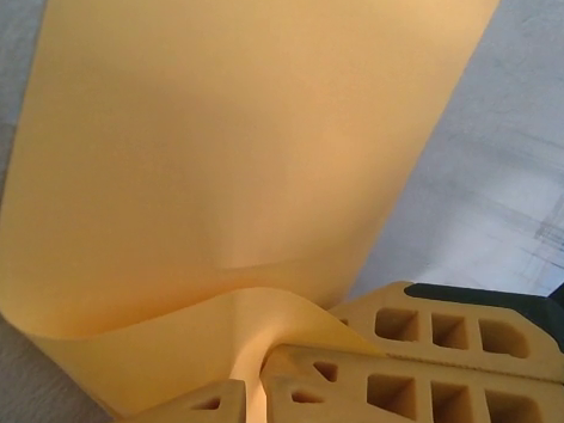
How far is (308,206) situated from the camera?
0.100 metres

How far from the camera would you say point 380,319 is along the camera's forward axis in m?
0.120

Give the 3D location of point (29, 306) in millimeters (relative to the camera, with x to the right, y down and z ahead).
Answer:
(-33, 13, 59)

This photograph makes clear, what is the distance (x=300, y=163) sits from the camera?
9.2 cm

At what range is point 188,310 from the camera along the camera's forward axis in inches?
3.09

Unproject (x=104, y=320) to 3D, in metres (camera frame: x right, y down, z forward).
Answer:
(-0.027, 0.017, 0.070)

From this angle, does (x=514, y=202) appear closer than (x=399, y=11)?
No

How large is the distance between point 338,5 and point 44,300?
6.6 cm

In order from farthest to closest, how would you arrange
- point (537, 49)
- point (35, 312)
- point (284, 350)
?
1. point (537, 49)
2. point (284, 350)
3. point (35, 312)

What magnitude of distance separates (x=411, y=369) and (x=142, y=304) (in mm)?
62

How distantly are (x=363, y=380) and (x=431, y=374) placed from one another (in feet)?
0.050

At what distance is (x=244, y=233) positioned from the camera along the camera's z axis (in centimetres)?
8.7

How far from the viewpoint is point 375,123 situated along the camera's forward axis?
0.108m

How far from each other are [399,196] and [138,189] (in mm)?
90

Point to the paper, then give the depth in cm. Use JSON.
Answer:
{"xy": [253, 121], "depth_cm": 7.7}

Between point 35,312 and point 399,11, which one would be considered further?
point 399,11

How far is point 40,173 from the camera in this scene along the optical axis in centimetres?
5.3

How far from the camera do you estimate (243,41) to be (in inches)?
2.69
